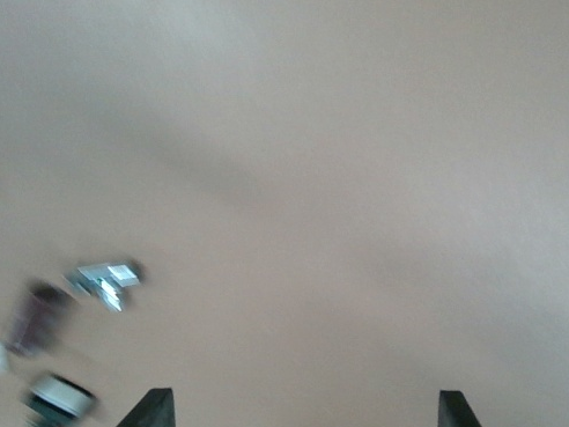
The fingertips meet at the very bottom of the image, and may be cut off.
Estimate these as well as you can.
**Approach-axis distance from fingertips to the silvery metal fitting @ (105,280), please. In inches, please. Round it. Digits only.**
9

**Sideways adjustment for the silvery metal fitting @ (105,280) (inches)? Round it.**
left by 7

